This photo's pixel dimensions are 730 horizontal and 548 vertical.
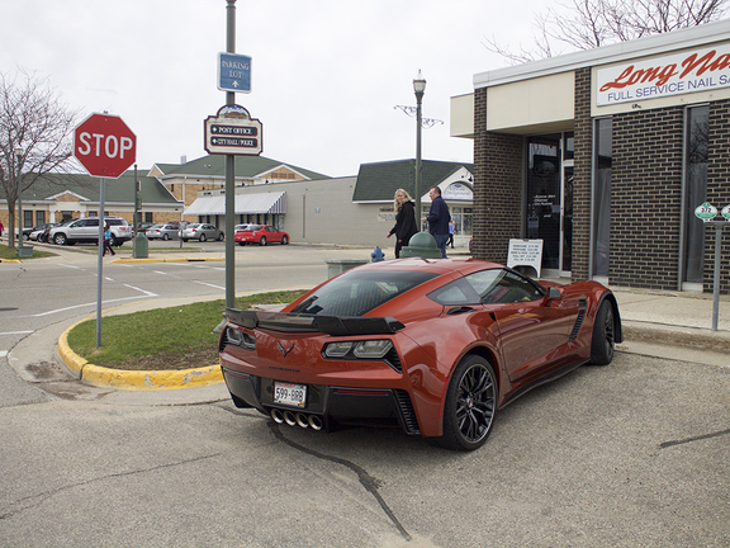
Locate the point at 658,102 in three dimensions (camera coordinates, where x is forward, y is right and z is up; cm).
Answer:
(1153, 538, 315)

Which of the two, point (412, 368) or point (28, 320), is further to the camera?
point (28, 320)

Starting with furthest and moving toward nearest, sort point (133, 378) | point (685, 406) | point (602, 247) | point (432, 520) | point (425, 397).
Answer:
point (602, 247) → point (133, 378) → point (685, 406) → point (425, 397) → point (432, 520)

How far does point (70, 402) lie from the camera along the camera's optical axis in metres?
5.99

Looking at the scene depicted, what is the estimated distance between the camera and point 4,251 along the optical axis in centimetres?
3080

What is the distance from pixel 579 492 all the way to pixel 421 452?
3.72 ft

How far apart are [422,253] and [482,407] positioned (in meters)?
5.24

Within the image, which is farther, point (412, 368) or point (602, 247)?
point (602, 247)

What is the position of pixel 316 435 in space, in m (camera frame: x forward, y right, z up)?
(4.87, -0.38, -1.25)

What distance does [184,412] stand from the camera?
5641 mm

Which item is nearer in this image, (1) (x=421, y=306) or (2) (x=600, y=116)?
(1) (x=421, y=306)

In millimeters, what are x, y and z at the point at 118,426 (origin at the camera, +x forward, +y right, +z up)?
(5238, -2055, -1273)

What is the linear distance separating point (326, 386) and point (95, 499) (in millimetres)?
1539

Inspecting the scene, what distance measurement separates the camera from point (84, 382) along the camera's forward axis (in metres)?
6.82

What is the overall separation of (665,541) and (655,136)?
396 inches

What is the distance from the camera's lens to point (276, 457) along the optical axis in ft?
14.6

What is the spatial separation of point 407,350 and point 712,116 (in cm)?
933

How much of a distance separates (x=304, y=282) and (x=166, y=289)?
353cm

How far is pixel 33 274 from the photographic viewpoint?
1889cm

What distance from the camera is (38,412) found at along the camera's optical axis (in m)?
5.63

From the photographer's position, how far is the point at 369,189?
4478 centimetres

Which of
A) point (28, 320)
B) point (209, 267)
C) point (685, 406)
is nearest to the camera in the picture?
point (685, 406)

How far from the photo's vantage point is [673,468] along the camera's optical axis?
13.3ft
